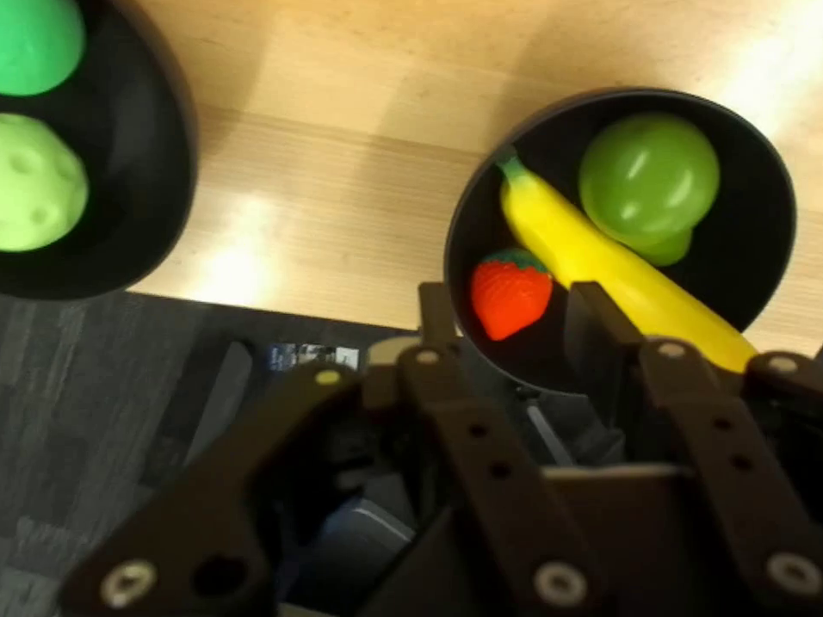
Query: Can you estimate how wide the red strawberry actually is, in mm? A rough figure will do.
Result: 45
Query: is the glossy green fruit over 40 mm wide
Result: yes
Query: I'd like to know the distance between the glossy green fruit at pixel (650, 177) and the yellow banana at pixel (630, 277). [mm] A rough figure will do.
Result: 49
Query: Depth reading at the glossy green fruit, in mm? A rough figure will do.
Result: 301
